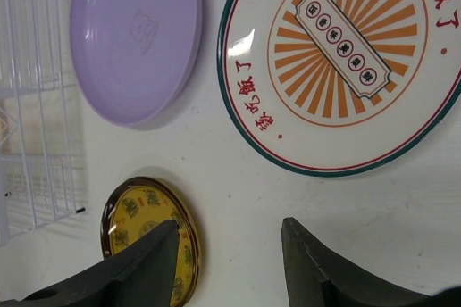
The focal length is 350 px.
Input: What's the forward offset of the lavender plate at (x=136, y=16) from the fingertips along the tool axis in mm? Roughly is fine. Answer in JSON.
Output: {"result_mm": 287}
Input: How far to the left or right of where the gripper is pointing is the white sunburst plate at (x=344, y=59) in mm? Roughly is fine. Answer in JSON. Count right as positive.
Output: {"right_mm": 75}
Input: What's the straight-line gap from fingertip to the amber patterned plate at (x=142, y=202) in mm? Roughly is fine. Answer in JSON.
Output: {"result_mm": 259}
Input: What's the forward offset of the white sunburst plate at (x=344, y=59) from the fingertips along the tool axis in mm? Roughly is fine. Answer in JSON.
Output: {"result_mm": 134}
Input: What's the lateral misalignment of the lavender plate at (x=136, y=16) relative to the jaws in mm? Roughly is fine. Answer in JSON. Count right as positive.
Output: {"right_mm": -104}
